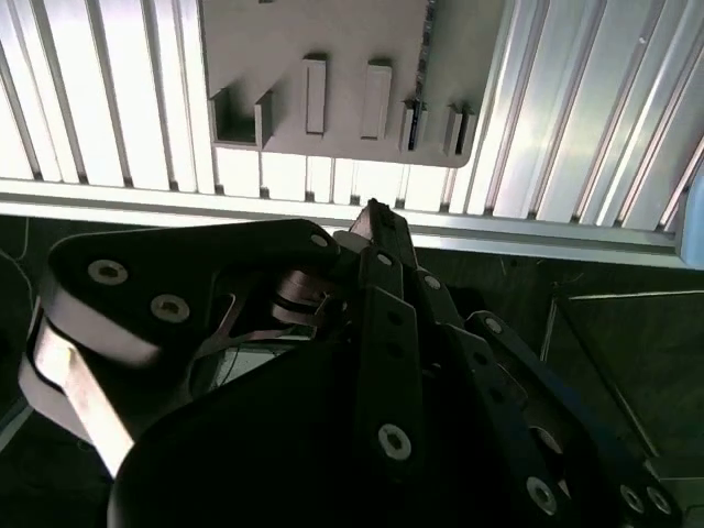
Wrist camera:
Along the viewing direction, how far away is the surface at column 40, row 177?
384 millimetres
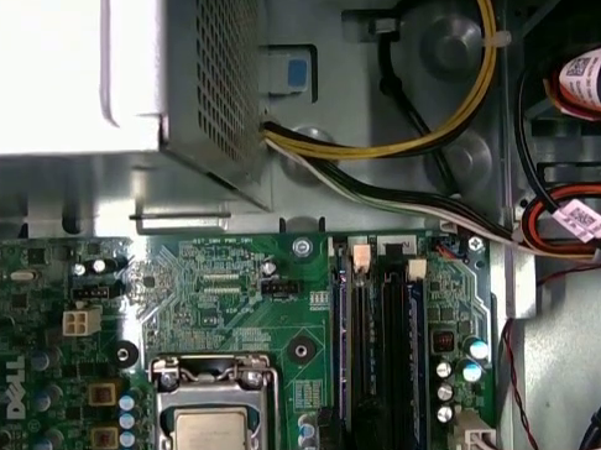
Along the viewing direction, how far away is the surface at column 451, row 325?
201 millimetres
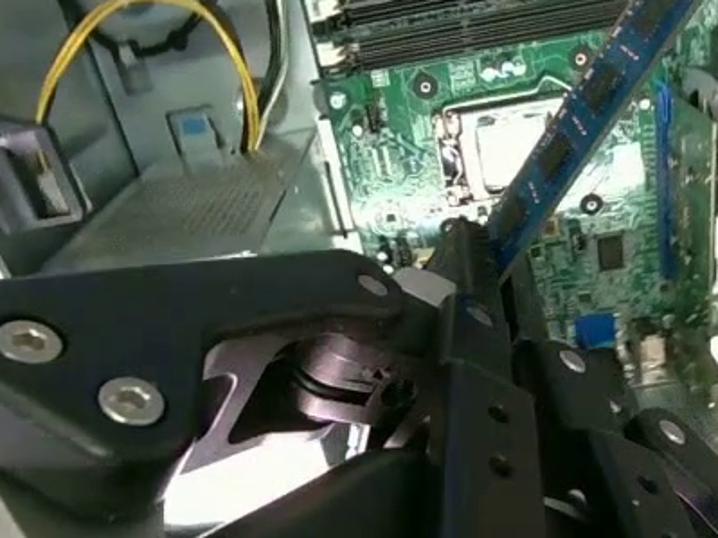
Along the viewing direction, how far away is the surface at column 175, row 281?
95 millimetres
